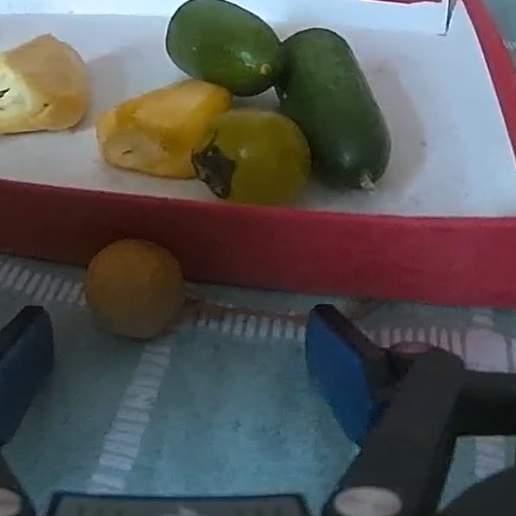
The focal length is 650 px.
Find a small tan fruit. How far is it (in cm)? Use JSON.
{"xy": [132, 287], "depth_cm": 15.9}
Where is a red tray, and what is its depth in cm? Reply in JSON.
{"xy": [459, 224], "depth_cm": 15.3}
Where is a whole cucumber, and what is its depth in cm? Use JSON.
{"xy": [325, 90], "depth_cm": 21.4}
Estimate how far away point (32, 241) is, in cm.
18.8
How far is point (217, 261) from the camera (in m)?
0.176
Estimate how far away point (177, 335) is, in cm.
17.2
